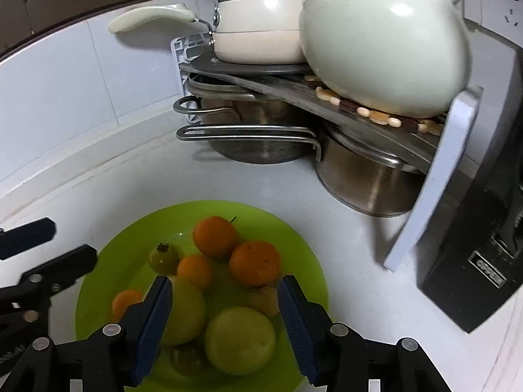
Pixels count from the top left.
how far away is the large green tomato at (240, 339) from the camera in this shot approx. 14 cm
Would a 6 cm slot accommodate the orange at (254, 264) widthwise? Reply YES or NO. YES
For my depth test, please say which of the orange at (254, 264) and the large yellow-green fruit at (185, 322) is the farther object. the orange
